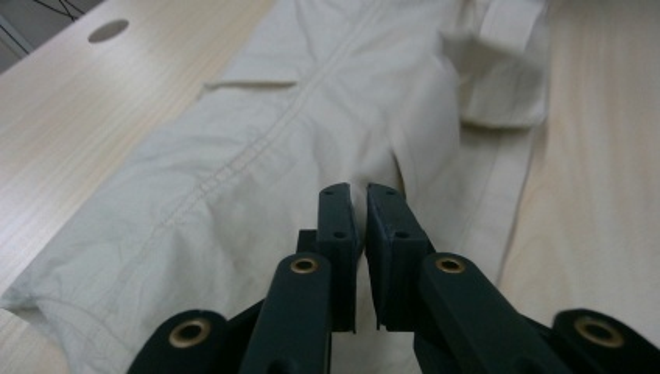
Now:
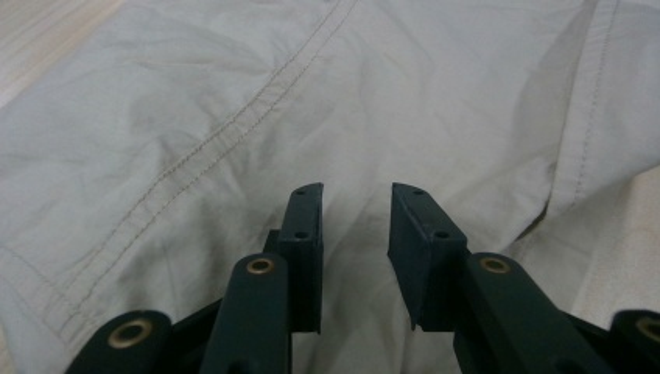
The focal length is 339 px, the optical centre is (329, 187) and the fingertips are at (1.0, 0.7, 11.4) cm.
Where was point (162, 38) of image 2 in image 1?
[173, 149]
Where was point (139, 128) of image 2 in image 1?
[155, 208]
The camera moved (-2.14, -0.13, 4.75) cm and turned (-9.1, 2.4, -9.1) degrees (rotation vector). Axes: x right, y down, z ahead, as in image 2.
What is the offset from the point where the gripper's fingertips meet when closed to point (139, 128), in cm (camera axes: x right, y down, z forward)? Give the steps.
Same point in image 1: (155, 208)
Lens distortion: small
Without the rotation = (155, 208) rotated by (9.1, -2.4, 9.1) degrees = (138, 124)
Disparity in y = 124 - 128 = -4 px, too small to triangulate
Estimated depth ≈ 15.5 cm
Right of the camera = (x - centre x) * depth / focal length = (139 - 329) * 15.5 / 339 = -8.7 cm
Down from the camera = (y - centre y) * depth / focal length = (128 - 187) * 15.5 / 339 = -2.7 cm
From the fingertips = (right, down, depth) - fingertips = (-8.7, -2.7, 15.5) - (1.0, 0.7, 11.4) = (-9.7, -3.4, 4.1) cm
Between the fingers? no
